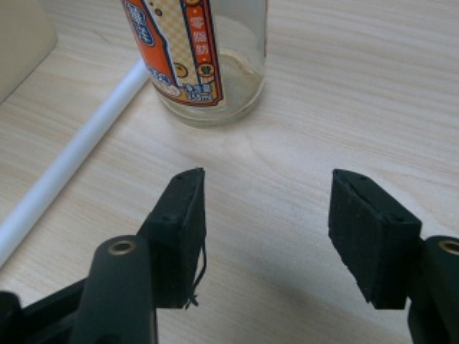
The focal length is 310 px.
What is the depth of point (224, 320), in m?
0.125
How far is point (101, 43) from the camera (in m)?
0.213
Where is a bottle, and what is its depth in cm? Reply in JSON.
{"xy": [200, 36], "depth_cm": 12.1}
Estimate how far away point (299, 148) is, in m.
0.164
